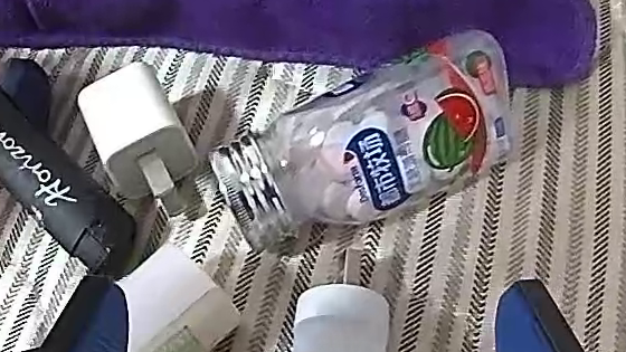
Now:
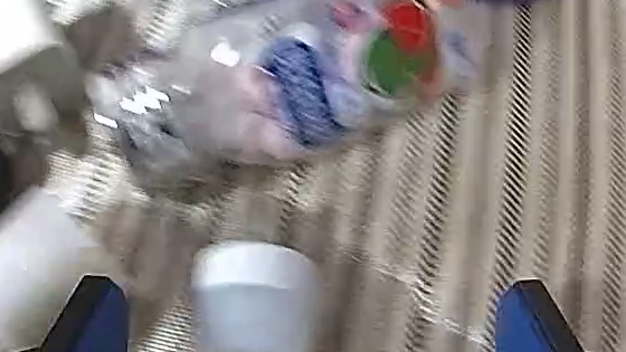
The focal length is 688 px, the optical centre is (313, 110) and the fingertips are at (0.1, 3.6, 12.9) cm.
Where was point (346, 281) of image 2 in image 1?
[412, 315]
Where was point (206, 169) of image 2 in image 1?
[300, 227]
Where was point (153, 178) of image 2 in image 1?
[257, 234]
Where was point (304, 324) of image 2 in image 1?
[377, 348]
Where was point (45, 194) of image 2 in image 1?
[165, 248]
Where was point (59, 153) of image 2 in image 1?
[178, 214]
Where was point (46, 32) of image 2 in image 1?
[164, 115]
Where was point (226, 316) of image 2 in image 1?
[314, 342]
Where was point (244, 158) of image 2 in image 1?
[331, 219]
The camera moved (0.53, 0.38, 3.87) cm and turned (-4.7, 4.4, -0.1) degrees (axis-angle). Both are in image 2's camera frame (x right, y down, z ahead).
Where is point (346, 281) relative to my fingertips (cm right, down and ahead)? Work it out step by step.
Same point in image 1: (412, 315)
Lens distortion: too large to triangulate
Depth by eye: about 14.1 cm
Right of the camera = (x - centre x) * depth / focal length = (346 - 313) * 14.1 / 688 = 0.7 cm
Down from the camera = (y - centre y) * depth / focal length = (281 - 110) * 14.1 / 688 = 3.5 cm
Offset = (right, down, depth) - fingertips = (0.7, 3.5, 14.1) - (0.1, 3.6, 12.9) = (0.6, -0.1, 1.2) cm
Is that point where the fingertips would close? maybe
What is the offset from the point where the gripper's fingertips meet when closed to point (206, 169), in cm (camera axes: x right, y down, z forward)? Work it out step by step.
Same point in image 1: (300, 227)
Lens distortion: small
With the camera's turn undone = (300, 227) rotated by (4.7, -4.4, 0.1) degrees = (247, 170)
Parallax in x = 247 - 206 = 41 px
Pixels from centre = 247 - 313 = -66 px
Depth = (focal length * move right - pixels from centre * move ahead) / parallax = (688 * 0.53 - (-66) * 3.87) / 41 = (364.64 - (-255.42)) / 41 = 620.06 / 41 = 15.1 cm
Right of the camera = (x - centre x) * depth / focal length = (206 - 313) * 15.1 / 688 = -2.3 cm
Down from the camera = (y - centre y) * depth / focal length = (169 - 110) * 15.1 / 688 = 1.3 cm
Offset = (right, down, depth) - fingertips = (-2.3, 1.3, 15.1) - (0.1, 3.6, 12.9) = (-2.4, -2.3, 2.2) cm
Is that point where the fingertips would close? no
